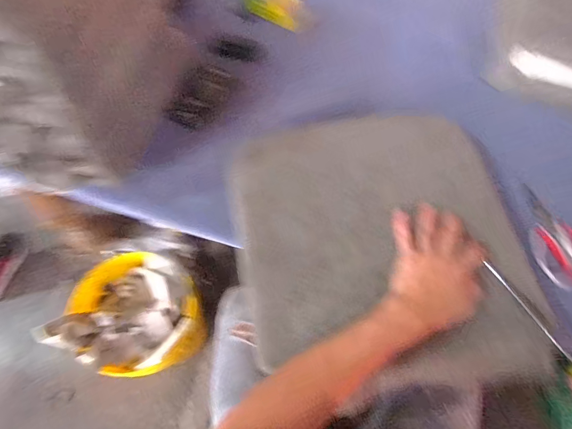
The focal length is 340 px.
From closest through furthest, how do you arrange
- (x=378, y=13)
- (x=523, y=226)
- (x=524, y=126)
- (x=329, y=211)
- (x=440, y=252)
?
(x=440, y=252) < (x=329, y=211) < (x=523, y=226) < (x=524, y=126) < (x=378, y=13)

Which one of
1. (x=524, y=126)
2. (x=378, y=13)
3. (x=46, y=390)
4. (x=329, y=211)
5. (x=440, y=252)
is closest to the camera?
(x=440, y=252)

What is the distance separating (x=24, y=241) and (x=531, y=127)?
159.4 cm

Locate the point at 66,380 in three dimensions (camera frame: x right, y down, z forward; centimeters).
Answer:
(-72.7, 55.0, 111.2)

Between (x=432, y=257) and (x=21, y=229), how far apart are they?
1.408 metres

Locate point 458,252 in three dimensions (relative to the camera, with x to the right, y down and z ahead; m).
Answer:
(0.247, 0.055, 0.490)

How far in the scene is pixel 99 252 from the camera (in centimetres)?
129.9

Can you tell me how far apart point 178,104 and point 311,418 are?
570mm

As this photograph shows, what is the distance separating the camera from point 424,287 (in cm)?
45.1

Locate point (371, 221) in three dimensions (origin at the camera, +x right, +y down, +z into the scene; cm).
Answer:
(13.1, 1.1, 52.3)

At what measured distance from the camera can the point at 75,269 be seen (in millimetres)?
1324

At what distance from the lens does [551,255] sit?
0.594 m

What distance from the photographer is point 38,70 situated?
405 millimetres

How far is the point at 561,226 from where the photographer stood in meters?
0.614

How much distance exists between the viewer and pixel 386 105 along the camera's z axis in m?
0.959

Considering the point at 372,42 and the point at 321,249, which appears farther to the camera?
the point at 372,42

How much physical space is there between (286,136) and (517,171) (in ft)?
1.740

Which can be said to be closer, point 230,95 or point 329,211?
point 329,211

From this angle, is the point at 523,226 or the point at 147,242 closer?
the point at 523,226

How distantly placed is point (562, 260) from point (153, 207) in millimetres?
711

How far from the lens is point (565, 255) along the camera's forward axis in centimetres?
59.6

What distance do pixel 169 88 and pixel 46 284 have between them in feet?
3.537

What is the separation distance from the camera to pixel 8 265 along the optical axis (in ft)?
4.049
